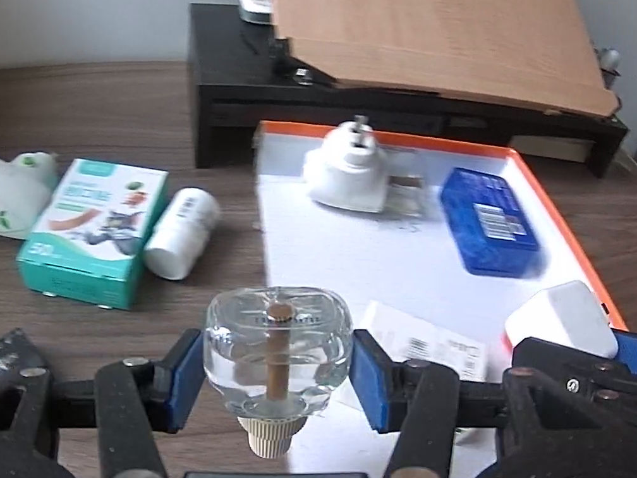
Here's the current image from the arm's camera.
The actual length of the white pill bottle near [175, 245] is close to 6.1 cm.
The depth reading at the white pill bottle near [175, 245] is 27.3 cm.
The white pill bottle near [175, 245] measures 3.2 cm across.
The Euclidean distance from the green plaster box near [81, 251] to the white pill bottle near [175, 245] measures 5.6 cm.
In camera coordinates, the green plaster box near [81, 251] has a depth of 25.5 cm.
